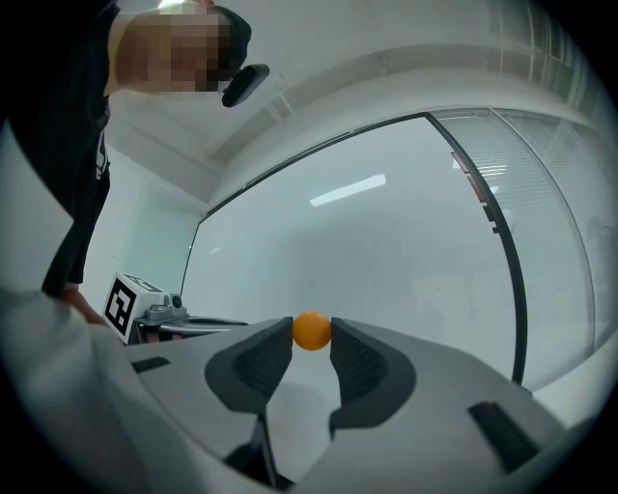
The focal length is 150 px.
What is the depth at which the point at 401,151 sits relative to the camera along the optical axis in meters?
0.241

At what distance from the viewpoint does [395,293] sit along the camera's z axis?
181mm

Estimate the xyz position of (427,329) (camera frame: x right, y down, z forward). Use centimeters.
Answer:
(15.0, 10.8, 14.3)

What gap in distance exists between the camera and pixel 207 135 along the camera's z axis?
1747mm

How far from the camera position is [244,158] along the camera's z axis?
1728mm

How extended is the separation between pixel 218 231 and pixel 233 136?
2191 mm

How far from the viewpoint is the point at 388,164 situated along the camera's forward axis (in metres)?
0.249

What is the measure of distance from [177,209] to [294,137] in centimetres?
165.9

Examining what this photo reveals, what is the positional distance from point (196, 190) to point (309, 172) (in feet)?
7.919

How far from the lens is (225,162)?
2.223 meters

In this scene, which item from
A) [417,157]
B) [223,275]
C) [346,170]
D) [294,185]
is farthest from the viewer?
[223,275]

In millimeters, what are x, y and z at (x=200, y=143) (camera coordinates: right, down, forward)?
(-1879, -1753, 1808)

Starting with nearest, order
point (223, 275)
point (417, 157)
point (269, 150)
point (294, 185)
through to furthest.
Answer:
point (417, 157) → point (294, 185) → point (223, 275) → point (269, 150)

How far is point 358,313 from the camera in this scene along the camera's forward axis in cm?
19.8

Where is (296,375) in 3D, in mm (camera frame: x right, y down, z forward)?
(-25, 230, 207)

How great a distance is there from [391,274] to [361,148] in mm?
295

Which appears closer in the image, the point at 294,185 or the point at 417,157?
the point at 417,157

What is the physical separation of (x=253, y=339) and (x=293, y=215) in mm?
301

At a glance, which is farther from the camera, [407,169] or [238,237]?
[238,237]

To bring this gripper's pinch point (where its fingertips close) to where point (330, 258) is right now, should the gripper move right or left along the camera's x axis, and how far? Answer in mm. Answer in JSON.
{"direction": "right", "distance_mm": 42}

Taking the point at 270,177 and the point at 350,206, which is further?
the point at 270,177

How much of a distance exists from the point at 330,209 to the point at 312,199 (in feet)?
0.204

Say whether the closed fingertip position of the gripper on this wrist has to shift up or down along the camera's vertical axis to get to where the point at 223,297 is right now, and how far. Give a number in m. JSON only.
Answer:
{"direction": "down", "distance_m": 0.104}

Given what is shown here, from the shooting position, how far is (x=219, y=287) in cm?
42.3

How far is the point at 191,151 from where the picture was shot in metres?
1.716

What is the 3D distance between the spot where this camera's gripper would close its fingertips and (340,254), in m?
0.155

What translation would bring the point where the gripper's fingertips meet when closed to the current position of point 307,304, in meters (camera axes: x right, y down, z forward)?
(0.001, 0.050, 0.139)
